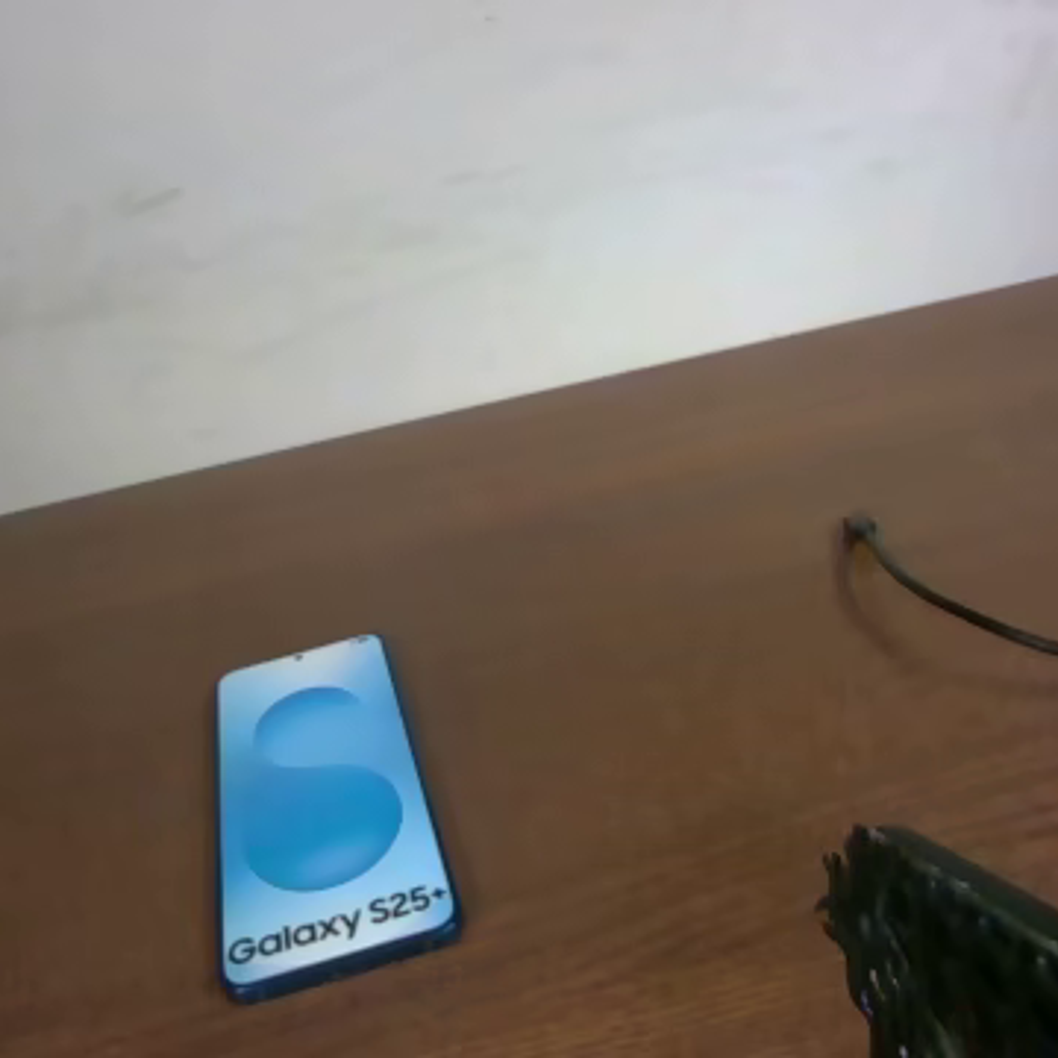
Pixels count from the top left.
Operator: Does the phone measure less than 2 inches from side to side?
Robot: no
